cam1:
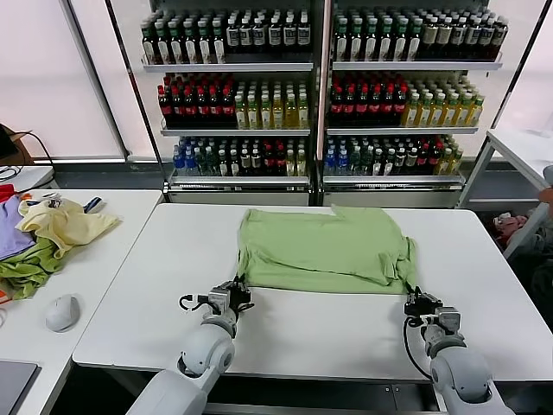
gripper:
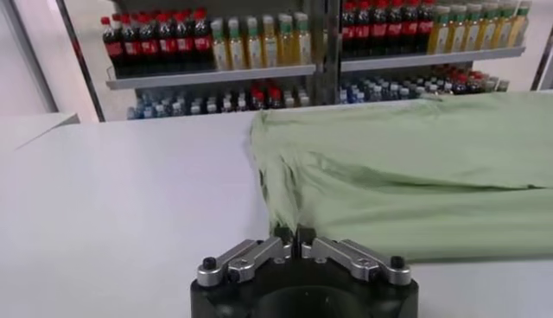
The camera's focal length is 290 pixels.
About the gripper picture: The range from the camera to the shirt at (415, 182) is 29.0 cm.
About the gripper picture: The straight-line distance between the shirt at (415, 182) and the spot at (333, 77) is 97.6 cm.
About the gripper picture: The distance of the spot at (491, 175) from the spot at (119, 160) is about 42.3 cm.
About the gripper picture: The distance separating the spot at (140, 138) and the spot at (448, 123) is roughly 45.5 cm.
